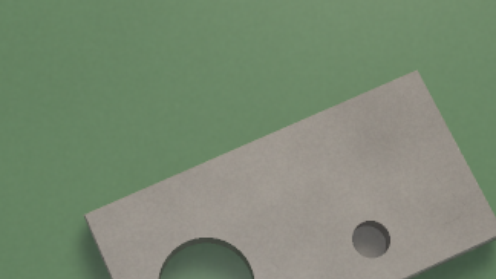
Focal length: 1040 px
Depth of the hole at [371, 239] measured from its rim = 0.007 meters
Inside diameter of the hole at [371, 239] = 0.011 meters
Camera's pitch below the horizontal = 73 degrees
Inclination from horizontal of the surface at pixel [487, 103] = 0 degrees
